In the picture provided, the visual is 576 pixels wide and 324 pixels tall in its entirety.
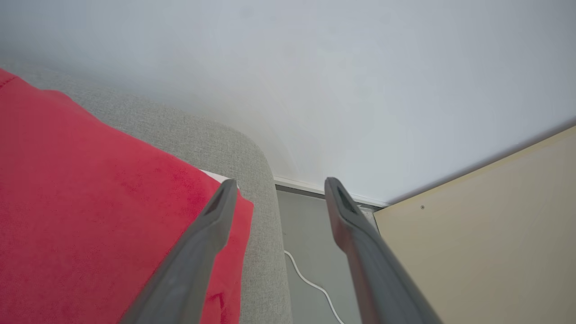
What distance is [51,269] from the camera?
121 mm

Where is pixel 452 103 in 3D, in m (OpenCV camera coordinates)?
(0.343, -0.155, 0.446)

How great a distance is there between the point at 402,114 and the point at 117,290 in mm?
502

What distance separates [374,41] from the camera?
324 millimetres

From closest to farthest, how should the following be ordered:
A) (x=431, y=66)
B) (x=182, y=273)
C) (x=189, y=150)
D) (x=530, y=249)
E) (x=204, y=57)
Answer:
(x=182, y=273) < (x=189, y=150) < (x=204, y=57) < (x=431, y=66) < (x=530, y=249)

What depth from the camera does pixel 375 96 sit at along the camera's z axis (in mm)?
400

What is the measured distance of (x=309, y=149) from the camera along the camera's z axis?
49.3 centimetres

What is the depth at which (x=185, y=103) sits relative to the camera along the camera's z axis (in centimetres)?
37.0

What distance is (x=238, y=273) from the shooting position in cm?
19.0

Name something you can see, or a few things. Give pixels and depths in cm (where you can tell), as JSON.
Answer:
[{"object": "grey floor", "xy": [311, 233]}, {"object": "pale wall", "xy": [360, 90], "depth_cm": 38.8}, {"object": "red garment", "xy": [90, 203]}, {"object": "beige panel", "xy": [485, 233]}, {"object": "white cable", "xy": [311, 284]}]

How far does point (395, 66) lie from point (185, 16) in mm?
320

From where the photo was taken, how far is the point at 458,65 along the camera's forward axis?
0.371m

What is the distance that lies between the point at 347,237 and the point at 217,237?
0.161 ft

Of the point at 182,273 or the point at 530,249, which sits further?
the point at 530,249

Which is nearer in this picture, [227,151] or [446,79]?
[227,151]

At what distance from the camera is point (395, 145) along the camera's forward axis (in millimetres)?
522

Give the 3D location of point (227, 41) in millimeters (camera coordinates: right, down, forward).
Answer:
(-84, -190, 302)

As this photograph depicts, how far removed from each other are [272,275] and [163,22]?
33.8 cm
